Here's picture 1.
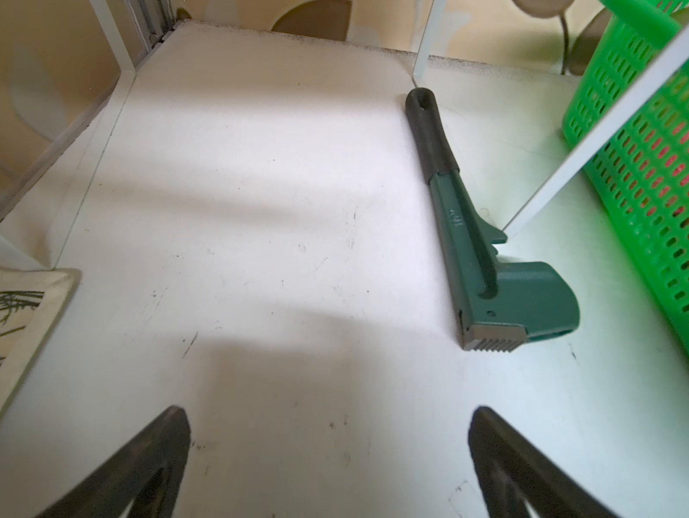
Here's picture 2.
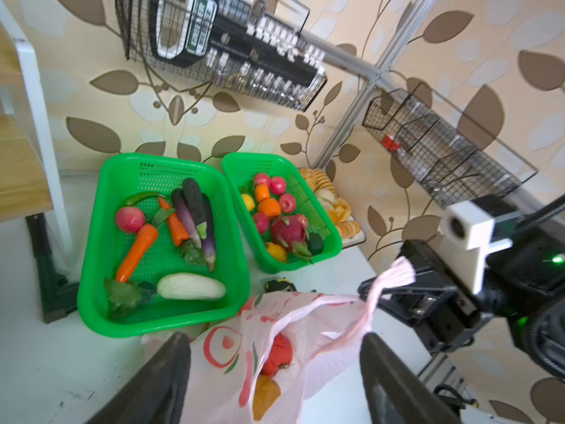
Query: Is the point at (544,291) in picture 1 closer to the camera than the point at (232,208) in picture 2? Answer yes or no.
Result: yes
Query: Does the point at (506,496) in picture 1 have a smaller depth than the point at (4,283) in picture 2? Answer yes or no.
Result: yes
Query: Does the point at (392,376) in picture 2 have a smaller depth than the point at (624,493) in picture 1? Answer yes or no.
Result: yes
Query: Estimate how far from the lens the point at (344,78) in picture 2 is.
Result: 76.4 cm
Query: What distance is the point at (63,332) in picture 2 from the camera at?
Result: 36.5 cm
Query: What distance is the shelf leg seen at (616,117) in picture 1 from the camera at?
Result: 12.8 cm
